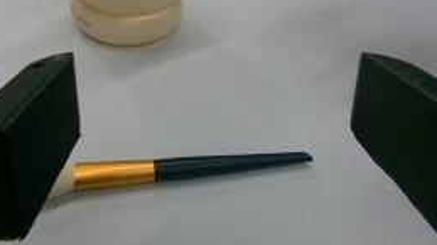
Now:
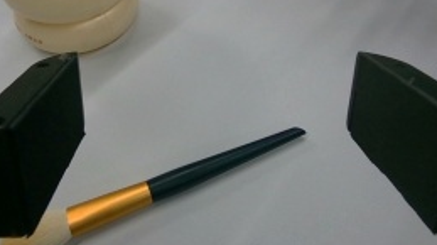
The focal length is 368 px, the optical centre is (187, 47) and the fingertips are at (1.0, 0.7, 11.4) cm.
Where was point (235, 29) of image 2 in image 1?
[262, 58]
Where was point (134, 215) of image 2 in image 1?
[134, 188]
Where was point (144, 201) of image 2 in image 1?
[146, 177]
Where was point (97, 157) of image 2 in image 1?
[110, 132]
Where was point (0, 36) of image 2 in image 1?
[53, 16]
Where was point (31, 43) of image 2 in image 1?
[79, 25]
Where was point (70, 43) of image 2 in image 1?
[113, 32]
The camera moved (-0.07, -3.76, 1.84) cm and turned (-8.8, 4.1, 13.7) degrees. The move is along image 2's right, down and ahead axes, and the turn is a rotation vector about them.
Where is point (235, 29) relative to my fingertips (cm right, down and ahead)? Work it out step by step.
In image 1: (262, 58)
Lens distortion: small
With the camera's turn undone = (262, 58) rotated by (8.8, -4.1, -13.7) degrees = (229, -13)
Shift in y = -13 - 29 = -42 px
Pixels from centre = -13 - 47 = -60 px
Depth = (focal length * move down - pixels from centre * move ahead) / shift = (368 * (-3.76) - (-60) * 1.84) / (-42) = (-1383.68 - (-110.4)) / (-42) = -1273.28 / (-42) = 30.3 cm
Right of the camera = (x - centre x) * depth / focal length = (235 - 187) * 30.3 / 368 = 4.0 cm
Down from the camera = (y - centre y) * depth / focal length = (29 - 47) * 30.3 / 368 = -1.5 cm
Offset = (right, down, depth) - fingertips = (4.0, -1.5, 30.3) - (1.0, 0.7, 11.4) = (3.0, -2.2, 18.9) cm
Between the fingers? no
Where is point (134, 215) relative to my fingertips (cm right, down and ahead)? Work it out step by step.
In image 1: (134, 188)
Lens distortion: small
With the camera's turn undone = (134, 188) rotated by (8.8, -4.1, -13.7) degrees = (137, 139)
Shift in y = 139 - 215 = -76 px
Pixels from centre = 139 - 47 = 92 px
Depth = (focal length * move down - pixels from centre * move ahead) / shift = (368 * (-3.76) - 92 * 1.84) / (-76) = (-1383.68 - 169.28) / (-76) = -1552.96 / (-76) = 20.4 cm
Right of the camera = (x - centre x) * depth / focal length = (134 - 187) * 20.4 / 368 = -2.9 cm
Down from the camera = (y - centre y) * depth / focal length = (215 - 47) * 20.4 / 368 = 9.3 cm
Offset = (right, down, depth) - fingertips = (-2.9, 9.3, 20.4) - (1.0, 0.7, 11.4) = (-3.9, 8.6, 9.0) cm
Between the fingers? no
